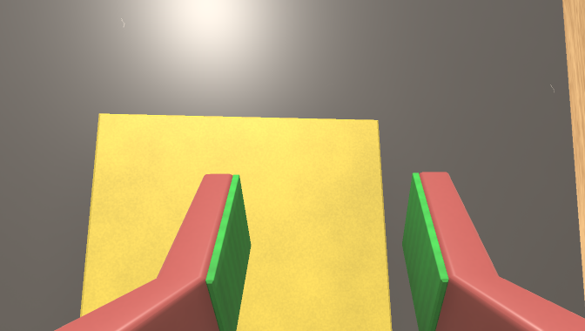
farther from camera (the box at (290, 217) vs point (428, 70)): point (428, 70)
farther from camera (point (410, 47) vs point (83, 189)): point (410, 47)
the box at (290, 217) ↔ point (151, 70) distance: 121 mm
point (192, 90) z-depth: 228 mm
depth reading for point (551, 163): 244 mm
